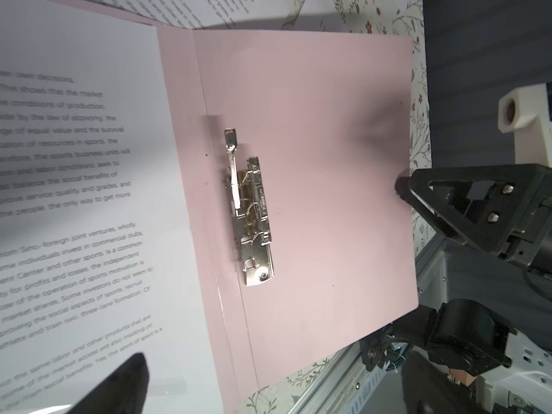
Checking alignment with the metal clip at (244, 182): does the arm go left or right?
left

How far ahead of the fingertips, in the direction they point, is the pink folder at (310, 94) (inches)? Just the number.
8.0

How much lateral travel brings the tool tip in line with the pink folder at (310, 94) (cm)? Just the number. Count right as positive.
3.8

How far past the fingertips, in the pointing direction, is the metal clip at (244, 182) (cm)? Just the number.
14.6

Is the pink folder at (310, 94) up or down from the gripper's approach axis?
up

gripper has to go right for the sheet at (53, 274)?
No.

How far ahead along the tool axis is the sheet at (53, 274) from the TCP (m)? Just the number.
0.062

